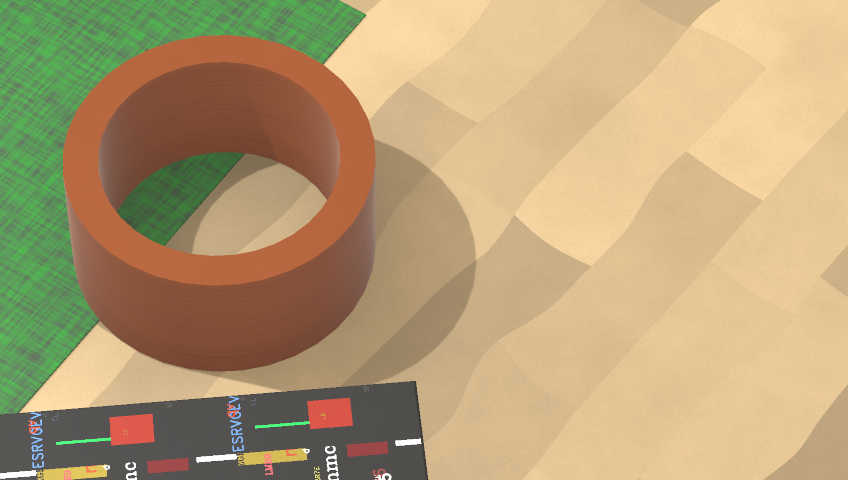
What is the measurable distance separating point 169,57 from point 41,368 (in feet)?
0.353

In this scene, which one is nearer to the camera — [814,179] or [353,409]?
[353,409]

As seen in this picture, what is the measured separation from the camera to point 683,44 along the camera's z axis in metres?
1.143

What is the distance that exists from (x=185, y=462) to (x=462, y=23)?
0.237m

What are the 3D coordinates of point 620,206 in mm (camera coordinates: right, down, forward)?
(65, -11, 1103)

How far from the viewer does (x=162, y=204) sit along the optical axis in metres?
1.100

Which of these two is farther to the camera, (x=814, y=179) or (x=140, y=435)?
(x=814, y=179)

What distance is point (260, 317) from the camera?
3.416ft

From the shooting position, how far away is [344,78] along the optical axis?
3.716 feet

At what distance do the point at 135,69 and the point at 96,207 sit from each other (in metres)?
0.055

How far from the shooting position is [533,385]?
106.2 centimetres

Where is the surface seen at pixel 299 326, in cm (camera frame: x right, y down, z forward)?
(-3.9, 2.7, 105.5)

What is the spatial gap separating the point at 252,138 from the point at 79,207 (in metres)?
0.086

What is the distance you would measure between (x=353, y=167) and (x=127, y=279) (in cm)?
7.9

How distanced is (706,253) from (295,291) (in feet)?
0.471

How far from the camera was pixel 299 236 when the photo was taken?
1035 mm

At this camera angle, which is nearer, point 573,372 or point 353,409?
point 353,409

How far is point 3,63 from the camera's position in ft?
3.718

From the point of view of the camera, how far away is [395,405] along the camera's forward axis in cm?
98.7

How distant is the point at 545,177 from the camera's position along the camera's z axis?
111.0 cm

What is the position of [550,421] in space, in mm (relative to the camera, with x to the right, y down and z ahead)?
(40, 57, 1054)
